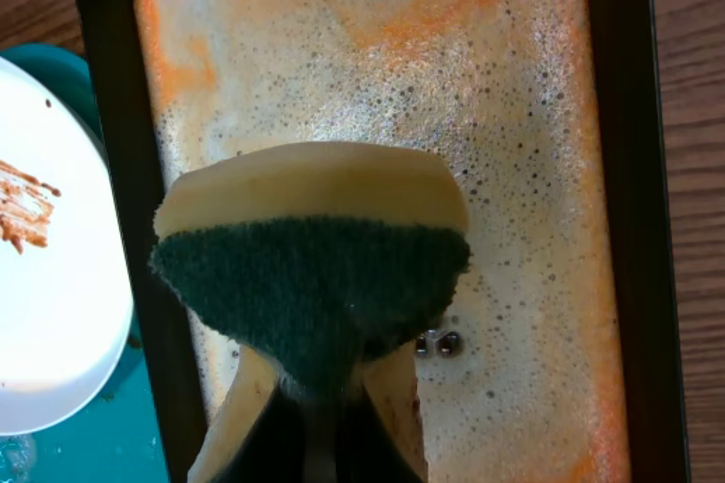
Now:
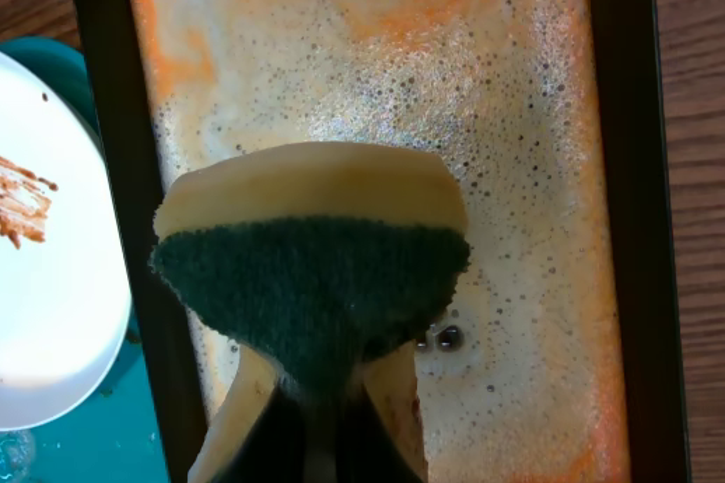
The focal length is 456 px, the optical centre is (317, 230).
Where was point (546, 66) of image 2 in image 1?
[545, 75]
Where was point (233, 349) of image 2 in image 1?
[234, 354]
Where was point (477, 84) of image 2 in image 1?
[477, 93]
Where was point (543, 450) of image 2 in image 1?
[543, 456]
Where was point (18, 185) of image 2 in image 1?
[21, 190]
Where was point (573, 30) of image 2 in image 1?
[572, 39]
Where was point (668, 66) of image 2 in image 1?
[666, 74]
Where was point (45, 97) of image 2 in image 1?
[48, 103]
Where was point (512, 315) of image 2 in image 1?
[512, 322]
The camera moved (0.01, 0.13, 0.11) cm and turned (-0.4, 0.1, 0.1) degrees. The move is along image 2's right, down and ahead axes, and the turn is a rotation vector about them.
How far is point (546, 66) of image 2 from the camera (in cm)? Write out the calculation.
Same point in image 1: (545, 75)
Lens distortion: small
Corrected for the turn = (545, 75) rotated by (0.4, -0.1, -0.1) degrees = (544, 71)
Parallax in y = 71 - 66 = 5 px, too small to triangulate
Estimated depth ≈ 16.4 cm
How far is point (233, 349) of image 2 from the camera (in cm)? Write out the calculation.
Same point in image 1: (234, 354)
Lens distortion: small
Corrected for the turn = (234, 354) rotated by (0.4, -0.1, -0.1) degrees = (234, 351)
Parallax in y = 351 - 349 = 2 px, too small to triangulate
Estimated depth ≈ 20.4 cm
